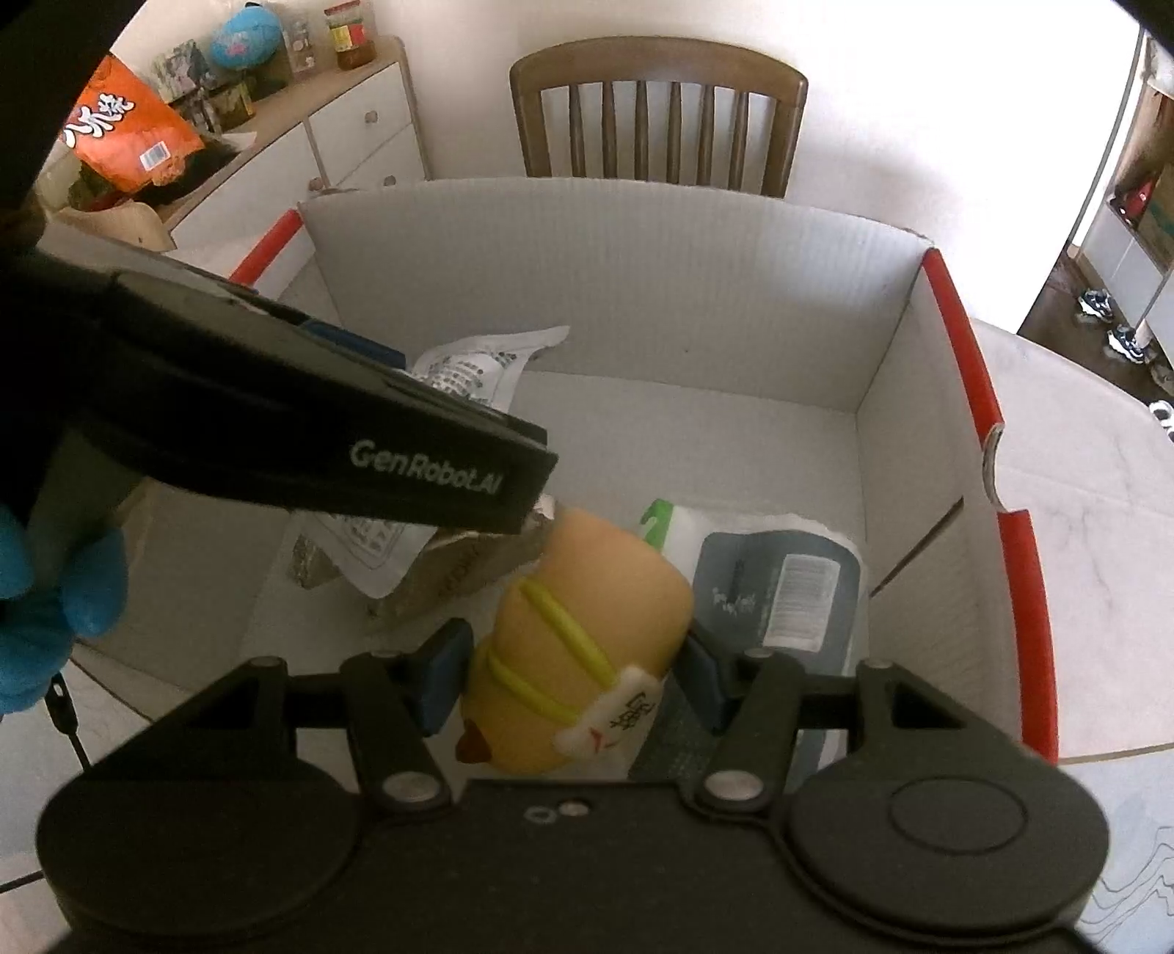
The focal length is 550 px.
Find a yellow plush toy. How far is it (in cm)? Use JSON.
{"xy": [577, 657], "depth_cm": 10.5}
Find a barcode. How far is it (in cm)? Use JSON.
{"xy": [800, 610], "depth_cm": 15.1}
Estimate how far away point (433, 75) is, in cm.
74.1
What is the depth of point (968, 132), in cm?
57.6
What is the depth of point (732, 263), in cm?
19.6
